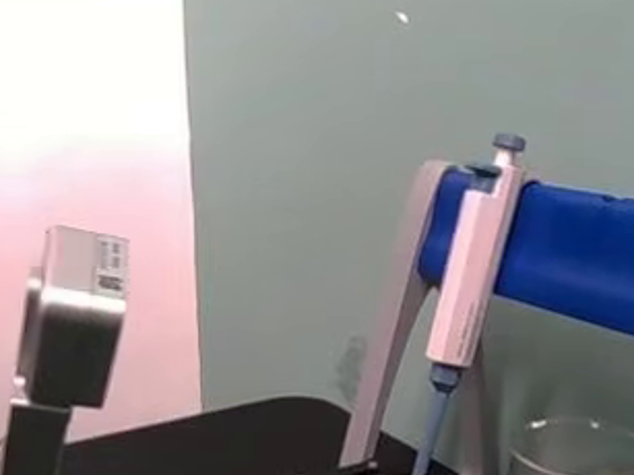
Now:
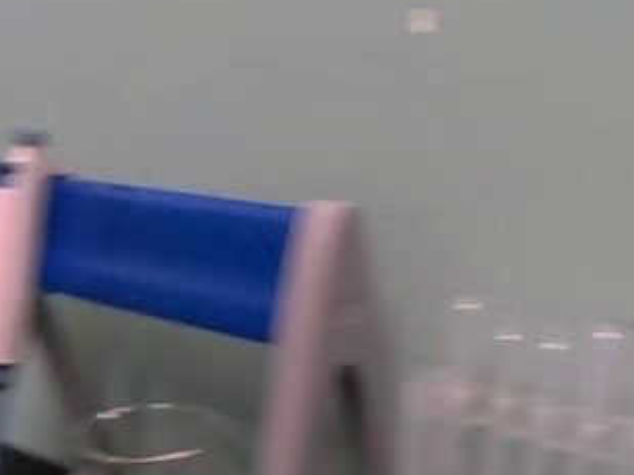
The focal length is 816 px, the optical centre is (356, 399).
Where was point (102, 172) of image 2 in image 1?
[542, 180]
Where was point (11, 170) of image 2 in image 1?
[493, 175]
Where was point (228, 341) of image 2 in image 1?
out of view
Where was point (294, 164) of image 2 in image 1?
out of view
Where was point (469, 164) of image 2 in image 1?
out of view
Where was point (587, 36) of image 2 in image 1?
out of view
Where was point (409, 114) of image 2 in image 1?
out of view
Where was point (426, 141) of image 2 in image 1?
out of view
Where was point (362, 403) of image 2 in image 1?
out of view
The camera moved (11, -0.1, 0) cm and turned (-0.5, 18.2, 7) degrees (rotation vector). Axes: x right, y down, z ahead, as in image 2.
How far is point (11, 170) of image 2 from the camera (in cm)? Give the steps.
Match in image 1: (493, 175)
Lens distortion: small
With the camera's turn undone = (493, 175) rotated by (0.5, -18.2, -7) degrees = (203, 168)
Disparity in x = 203 - 11 = 192 px
Pixels from centre = 203 - 356 = -153 px
Depth = (focal length * move right - pixels from centre * move ahead) / disparity = (816 * 11 - (-153) * 0) / 192 = (8976 - 0) / 192 = 8976 / 192 = 46.8 cm
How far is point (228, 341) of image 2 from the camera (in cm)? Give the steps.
Match in image 1: out of view, so can't triangulate
Depth ~ 56.5 cm
